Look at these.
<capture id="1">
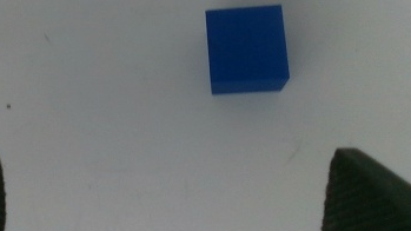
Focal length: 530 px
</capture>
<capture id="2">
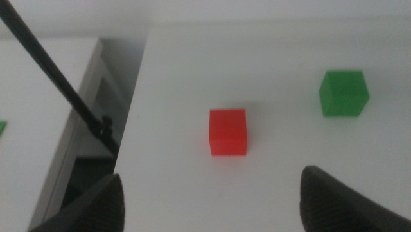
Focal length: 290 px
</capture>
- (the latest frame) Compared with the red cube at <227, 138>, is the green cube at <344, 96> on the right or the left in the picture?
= right
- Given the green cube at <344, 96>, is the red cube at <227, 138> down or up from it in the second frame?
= down
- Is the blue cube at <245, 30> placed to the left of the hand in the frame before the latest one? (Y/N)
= N
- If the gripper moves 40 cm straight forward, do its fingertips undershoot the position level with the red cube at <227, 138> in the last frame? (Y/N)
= N
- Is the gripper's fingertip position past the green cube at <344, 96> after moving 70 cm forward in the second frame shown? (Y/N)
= Y
